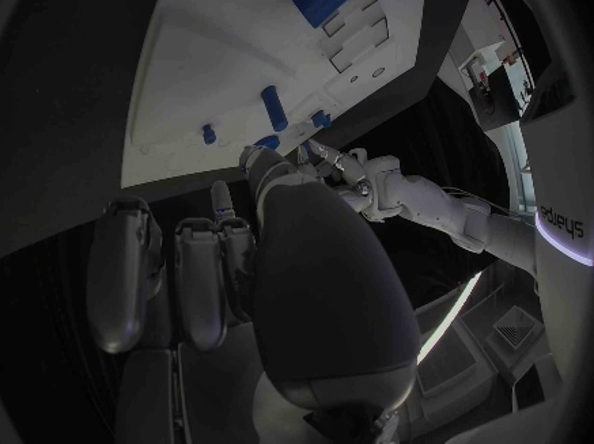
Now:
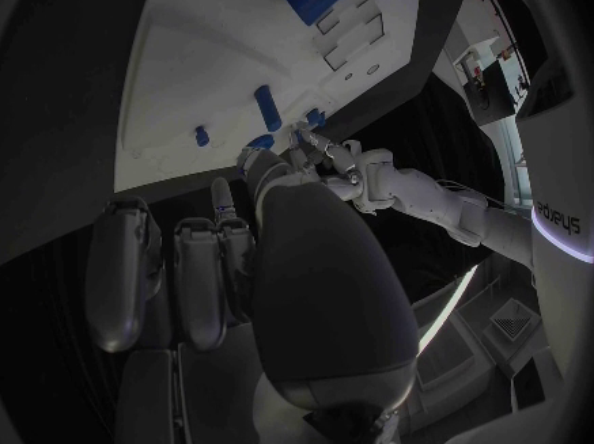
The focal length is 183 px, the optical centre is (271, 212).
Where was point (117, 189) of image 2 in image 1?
[124, 185]
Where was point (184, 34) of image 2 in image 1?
[194, 33]
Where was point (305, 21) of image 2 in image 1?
[311, 23]
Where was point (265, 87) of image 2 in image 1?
[272, 88]
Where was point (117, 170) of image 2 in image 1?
[125, 165]
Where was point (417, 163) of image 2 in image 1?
[423, 170]
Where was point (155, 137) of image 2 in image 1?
[163, 134]
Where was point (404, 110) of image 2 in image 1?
[409, 114]
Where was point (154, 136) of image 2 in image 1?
[162, 133]
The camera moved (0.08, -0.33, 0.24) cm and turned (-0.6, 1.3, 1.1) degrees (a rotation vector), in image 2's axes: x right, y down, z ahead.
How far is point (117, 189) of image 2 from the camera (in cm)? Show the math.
In image 1: (124, 185)
Lens distortion: too large to triangulate
Estimated depth ≈ 19.9 cm
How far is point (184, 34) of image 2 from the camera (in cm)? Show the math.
In image 1: (194, 33)
Lens distortion: too large to triangulate
Estimated depth ≈ 8.0 cm
